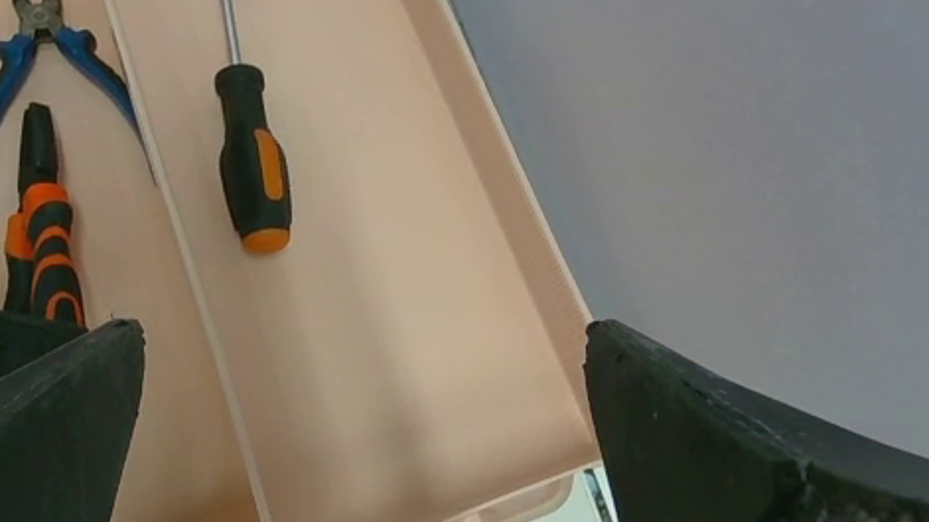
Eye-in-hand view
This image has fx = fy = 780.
Question: Suppose a toy car drives from the black-orange screwdriver at column 251, row 160 straight to the photo's right side. Does it have to cross the middle of the photo?
Answer: Yes.

Question: Viewing this image upside down (turned, not mirrored), which side of the black-orange screwdriver at column 251, row 160 is the blue pliers at column 40, row 18 on, left or right?
Answer: Right.

Question: When a scanner sweeps this picture from top to bottom, does it reach the blue pliers at column 40, row 18 earlier than the black-orange screwdriver at column 251, row 160?
Answer: Yes.

Question: In the picture, is moving to the blue pliers at column 40, row 18 from the centre a move towards or away from the left edge?
Answer: Towards.

